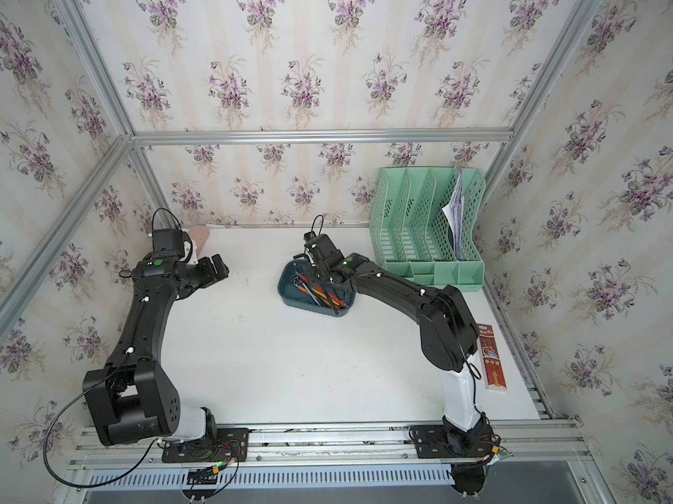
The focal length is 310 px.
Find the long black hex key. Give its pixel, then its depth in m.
(308, 290), 1.016 m
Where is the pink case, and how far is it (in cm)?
(199, 232), 117.7 cm
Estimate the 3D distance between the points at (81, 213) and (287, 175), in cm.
62.8
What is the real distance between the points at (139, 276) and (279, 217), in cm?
74.3
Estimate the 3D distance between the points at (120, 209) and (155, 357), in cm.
66.4
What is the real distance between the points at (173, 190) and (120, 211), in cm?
23.3
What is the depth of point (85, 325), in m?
0.796
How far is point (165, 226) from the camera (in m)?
1.218
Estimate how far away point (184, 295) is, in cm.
76.6
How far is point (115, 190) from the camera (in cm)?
91.8
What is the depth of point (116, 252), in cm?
93.0
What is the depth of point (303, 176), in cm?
111.3
